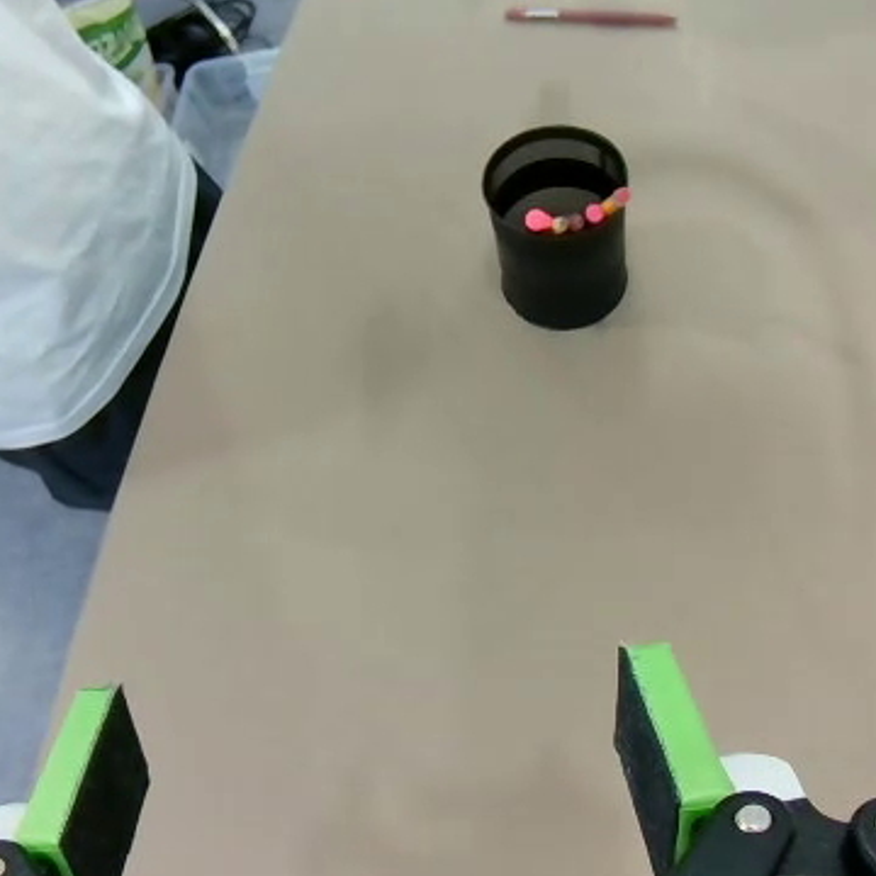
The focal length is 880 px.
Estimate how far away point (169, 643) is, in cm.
52.5
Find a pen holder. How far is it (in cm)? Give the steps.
Pixel: (563, 281)
Endpoints: (556, 127), (556, 327)
Size in the image = 327 - 127 = 200 px
Real size: about 12.4 cm
Depth = focal length * real size / size in the image = 880 * 12.4 / 200 = 54.6 cm
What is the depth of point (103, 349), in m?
0.737
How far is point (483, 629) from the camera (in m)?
0.485
